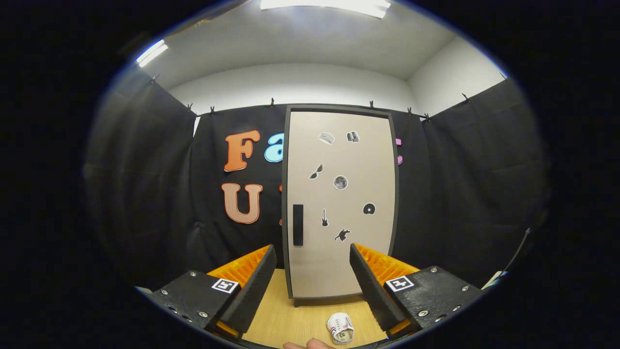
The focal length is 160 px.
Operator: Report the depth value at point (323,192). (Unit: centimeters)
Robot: 44.6 cm
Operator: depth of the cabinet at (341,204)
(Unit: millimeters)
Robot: 448 mm
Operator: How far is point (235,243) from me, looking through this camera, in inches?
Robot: 36.5 in
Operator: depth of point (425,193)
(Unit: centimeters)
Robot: 100.6 cm
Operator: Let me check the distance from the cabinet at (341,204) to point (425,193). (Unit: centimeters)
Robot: 95.5 cm
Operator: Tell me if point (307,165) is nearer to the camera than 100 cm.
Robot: yes
